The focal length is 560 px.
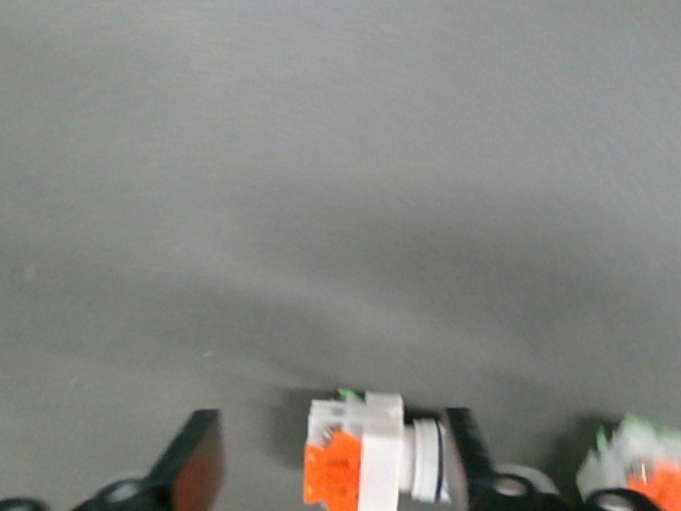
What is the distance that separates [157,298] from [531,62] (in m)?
0.159

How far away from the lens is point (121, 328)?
222 millimetres

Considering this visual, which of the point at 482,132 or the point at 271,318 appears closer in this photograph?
the point at 482,132

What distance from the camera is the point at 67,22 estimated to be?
190mm

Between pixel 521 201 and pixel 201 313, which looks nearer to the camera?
pixel 521 201

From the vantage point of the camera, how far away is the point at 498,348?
8.28 inches

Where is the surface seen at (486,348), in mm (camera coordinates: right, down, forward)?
(56, 35, 211)

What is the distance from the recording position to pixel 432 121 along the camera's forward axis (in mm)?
189

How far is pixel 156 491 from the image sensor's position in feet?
0.397

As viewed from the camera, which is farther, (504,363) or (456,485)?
(504,363)

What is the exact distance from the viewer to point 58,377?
0.757 feet

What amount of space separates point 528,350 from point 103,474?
0.606ft

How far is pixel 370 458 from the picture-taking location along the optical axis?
0.640ft

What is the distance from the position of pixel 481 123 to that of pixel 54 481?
23.0cm

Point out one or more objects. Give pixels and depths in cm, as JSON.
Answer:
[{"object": "white button", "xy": [364, 459], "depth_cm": 19.5}]

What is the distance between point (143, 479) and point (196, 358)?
3.96 inches

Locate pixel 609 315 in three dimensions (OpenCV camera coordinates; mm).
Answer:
(100, 22, 203)

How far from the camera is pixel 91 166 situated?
20.4 cm
